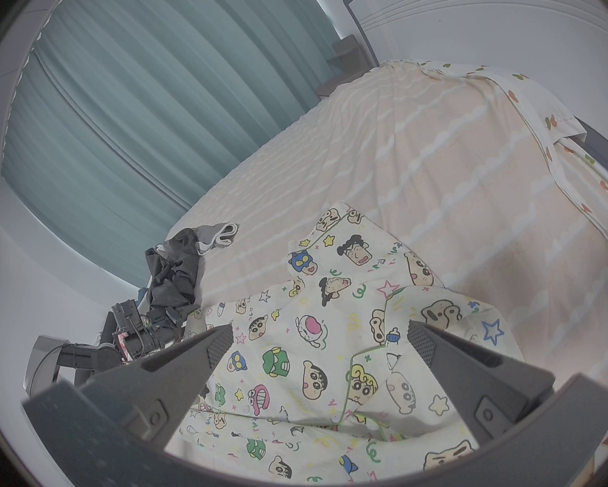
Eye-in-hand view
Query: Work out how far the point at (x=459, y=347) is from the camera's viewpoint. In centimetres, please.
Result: 5.0 centimetres
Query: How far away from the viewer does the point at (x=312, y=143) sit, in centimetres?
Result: 60.8 centimetres
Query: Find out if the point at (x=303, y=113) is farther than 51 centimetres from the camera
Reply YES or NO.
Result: YES
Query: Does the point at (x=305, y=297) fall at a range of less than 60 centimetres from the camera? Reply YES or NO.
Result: YES
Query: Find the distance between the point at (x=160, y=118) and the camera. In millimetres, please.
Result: 948 millimetres
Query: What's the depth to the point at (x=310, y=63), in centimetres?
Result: 96.7 centimetres
